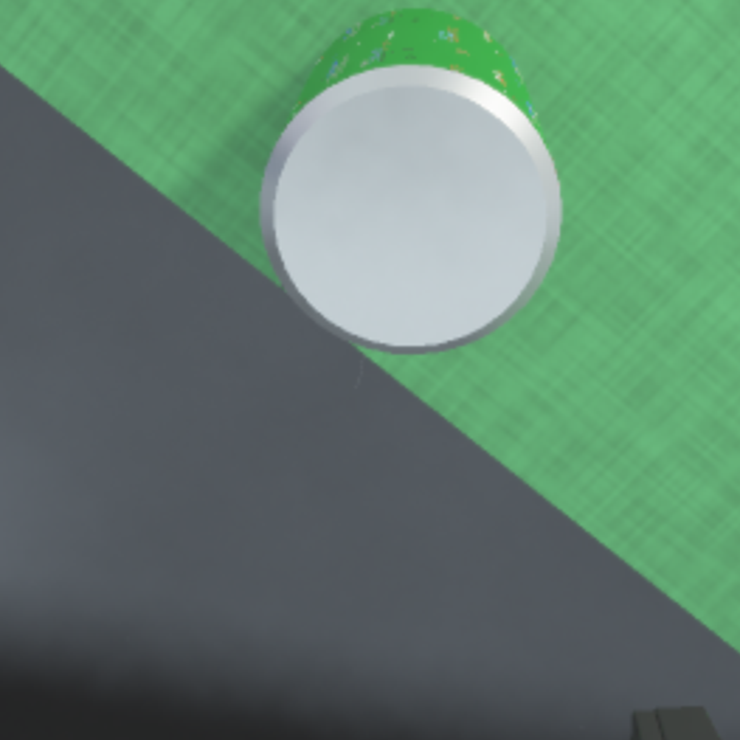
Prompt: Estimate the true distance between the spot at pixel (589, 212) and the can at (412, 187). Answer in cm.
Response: 13.0 cm or so.

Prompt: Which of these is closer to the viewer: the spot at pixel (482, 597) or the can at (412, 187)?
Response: The can at (412, 187) sits closer.

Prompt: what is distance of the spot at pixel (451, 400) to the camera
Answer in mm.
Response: It's about 445 mm away.

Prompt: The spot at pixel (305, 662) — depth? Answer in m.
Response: Its depth is about 0.492 m.

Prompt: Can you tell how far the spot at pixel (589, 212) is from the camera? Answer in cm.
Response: Looks like 41.5 cm.

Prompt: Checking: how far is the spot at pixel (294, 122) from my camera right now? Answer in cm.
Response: 30.0 cm, roughly.

